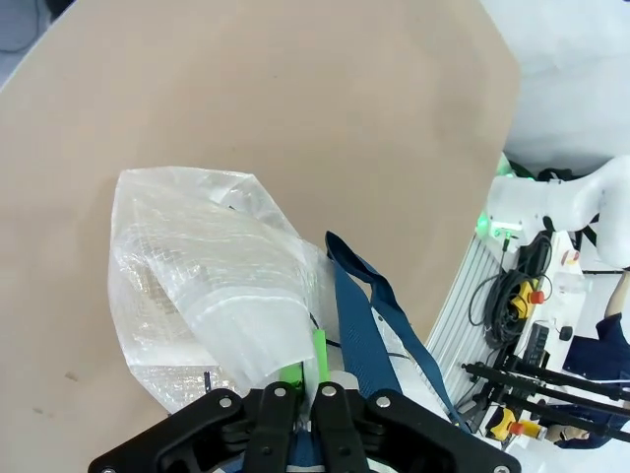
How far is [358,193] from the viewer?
1.305 feet

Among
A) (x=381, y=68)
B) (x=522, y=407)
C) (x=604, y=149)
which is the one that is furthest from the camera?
(x=604, y=149)

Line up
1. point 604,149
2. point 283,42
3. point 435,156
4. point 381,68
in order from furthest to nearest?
1. point 604,149
2. point 435,156
3. point 381,68
4. point 283,42

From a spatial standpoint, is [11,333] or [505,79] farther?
[505,79]

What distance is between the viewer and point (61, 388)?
0.252 m

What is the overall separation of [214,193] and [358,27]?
0.270 meters

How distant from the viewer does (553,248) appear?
82.7cm

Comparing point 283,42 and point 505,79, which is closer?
point 283,42

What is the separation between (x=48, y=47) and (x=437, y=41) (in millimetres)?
495

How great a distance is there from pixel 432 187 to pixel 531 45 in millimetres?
823

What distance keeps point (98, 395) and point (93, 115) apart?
251mm

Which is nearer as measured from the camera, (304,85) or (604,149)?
(304,85)

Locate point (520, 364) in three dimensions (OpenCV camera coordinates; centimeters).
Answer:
(55.8, 31.7, 78.6)

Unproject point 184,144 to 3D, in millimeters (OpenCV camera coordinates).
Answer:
(-110, -89, 299)

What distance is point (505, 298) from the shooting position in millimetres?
750

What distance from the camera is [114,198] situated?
259mm

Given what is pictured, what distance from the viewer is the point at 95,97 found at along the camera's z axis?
251 mm

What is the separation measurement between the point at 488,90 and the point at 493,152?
11.1cm

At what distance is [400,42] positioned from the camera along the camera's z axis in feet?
1.345

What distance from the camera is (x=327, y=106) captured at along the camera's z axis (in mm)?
366

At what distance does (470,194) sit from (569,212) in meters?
0.254

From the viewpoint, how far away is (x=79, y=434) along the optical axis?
26.0 cm

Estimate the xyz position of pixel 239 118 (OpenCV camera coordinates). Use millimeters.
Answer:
(-65, -118, 321)
